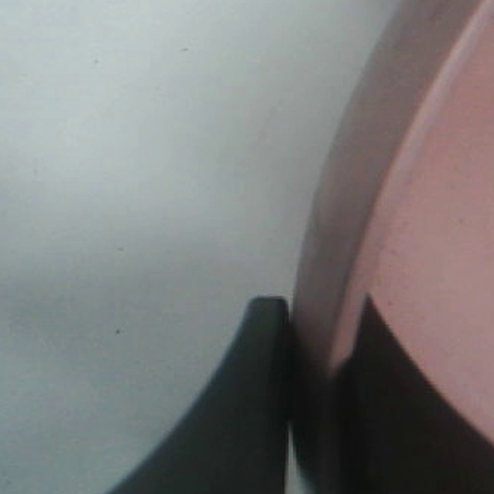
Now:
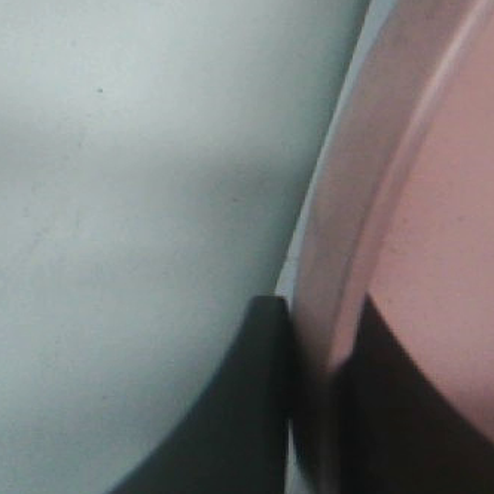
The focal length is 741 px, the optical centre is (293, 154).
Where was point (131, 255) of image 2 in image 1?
out of view
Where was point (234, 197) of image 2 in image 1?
out of view
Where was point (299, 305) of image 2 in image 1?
on the gripper
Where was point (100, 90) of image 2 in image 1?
out of view
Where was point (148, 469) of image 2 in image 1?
on the gripper
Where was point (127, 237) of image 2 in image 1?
out of view
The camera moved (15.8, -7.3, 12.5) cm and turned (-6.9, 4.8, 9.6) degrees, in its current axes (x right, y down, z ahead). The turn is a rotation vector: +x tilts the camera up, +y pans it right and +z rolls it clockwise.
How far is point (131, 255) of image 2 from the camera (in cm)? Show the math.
Match in image 1: out of view, so can't triangulate
Depth by eye ≈ 18.6 cm
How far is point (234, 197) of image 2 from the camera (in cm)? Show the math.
Match in image 1: out of view, so can't triangulate
Depth by eye ≈ 19.8 cm
